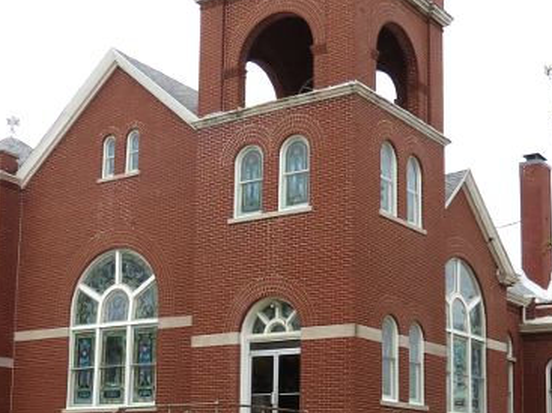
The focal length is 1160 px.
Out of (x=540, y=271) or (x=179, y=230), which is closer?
(x=179, y=230)

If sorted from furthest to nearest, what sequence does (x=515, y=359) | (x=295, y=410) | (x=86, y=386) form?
(x=515, y=359) > (x=86, y=386) > (x=295, y=410)

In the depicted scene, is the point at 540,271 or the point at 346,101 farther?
the point at 540,271

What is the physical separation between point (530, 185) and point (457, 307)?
1166cm

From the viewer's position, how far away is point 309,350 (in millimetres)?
23438

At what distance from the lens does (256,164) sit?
25.5 meters

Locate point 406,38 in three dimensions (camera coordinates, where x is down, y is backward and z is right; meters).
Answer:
(-4.00, -27.42, 3.11)

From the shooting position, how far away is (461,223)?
1185 inches

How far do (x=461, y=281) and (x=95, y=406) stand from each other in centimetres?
974

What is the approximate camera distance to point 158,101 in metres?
28.3

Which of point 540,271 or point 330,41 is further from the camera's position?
point 540,271

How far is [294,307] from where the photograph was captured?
2400 centimetres

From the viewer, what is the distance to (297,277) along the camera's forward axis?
24.0m

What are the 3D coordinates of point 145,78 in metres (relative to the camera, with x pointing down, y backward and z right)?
(-3.13, -28.44, -3.19)

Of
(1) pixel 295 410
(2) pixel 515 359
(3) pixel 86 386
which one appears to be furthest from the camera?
(2) pixel 515 359

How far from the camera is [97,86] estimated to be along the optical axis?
29.6m

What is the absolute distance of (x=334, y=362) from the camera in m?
23.0

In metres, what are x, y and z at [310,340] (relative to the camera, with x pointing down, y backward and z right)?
(2.70, -23.47, 0.70)

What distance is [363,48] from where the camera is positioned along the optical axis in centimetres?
2483

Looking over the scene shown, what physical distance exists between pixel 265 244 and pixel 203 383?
3287mm

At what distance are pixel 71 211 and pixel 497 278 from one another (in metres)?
11.7

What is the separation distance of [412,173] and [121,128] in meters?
7.39

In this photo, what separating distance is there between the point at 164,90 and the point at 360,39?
5655 millimetres
